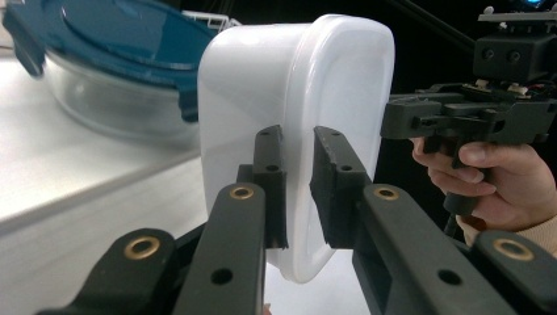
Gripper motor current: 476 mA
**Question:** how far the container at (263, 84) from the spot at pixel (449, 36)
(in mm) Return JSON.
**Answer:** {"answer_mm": 1221}

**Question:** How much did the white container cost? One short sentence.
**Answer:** I can't tell its price from the photo.

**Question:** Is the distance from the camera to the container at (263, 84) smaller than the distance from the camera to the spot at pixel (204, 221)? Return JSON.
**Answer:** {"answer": true}

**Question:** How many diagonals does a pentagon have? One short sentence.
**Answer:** A pentagon has five diagonals.

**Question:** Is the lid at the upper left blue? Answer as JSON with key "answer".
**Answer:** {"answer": "yes"}

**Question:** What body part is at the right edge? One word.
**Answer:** Hand

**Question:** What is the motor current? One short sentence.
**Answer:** The gripper motor current is 476 mA.

